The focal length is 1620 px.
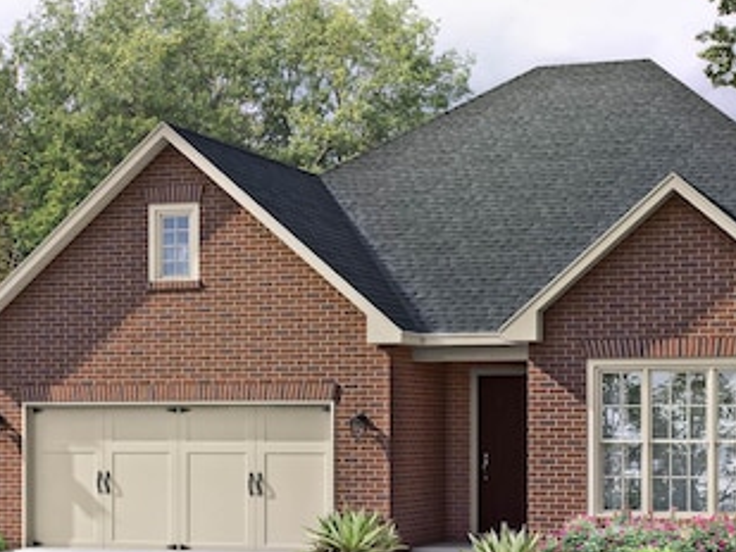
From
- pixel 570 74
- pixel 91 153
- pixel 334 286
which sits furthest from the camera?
pixel 91 153

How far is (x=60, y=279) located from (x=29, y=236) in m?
32.6

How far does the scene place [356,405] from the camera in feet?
72.5

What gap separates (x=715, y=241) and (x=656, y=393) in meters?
2.08

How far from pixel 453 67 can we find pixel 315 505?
37.9 m

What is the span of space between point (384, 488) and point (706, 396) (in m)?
4.56

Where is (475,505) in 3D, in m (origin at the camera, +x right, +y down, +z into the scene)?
(1.55, 3.34, 23.40)

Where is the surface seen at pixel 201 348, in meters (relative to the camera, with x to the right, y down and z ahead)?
(-2.35, 1.03, 23.11)

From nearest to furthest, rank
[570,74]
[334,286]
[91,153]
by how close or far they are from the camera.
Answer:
[334,286]
[570,74]
[91,153]

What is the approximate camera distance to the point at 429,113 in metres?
57.7

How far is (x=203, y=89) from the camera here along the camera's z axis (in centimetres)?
5901

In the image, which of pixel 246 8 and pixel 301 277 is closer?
pixel 301 277

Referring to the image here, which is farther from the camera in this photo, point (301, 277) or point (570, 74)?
point (570, 74)

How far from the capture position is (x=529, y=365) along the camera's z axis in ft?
68.5

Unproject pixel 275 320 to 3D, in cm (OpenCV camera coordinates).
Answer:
(-128, 62, 2268)

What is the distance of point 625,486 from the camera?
20.3 meters

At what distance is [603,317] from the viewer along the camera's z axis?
20.7 metres

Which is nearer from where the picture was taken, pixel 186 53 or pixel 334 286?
pixel 334 286

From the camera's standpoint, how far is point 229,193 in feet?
75.5

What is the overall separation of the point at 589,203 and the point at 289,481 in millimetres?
6023

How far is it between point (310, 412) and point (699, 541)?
20.0 feet

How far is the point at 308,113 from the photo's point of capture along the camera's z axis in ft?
186

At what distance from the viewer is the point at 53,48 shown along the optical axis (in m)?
58.7
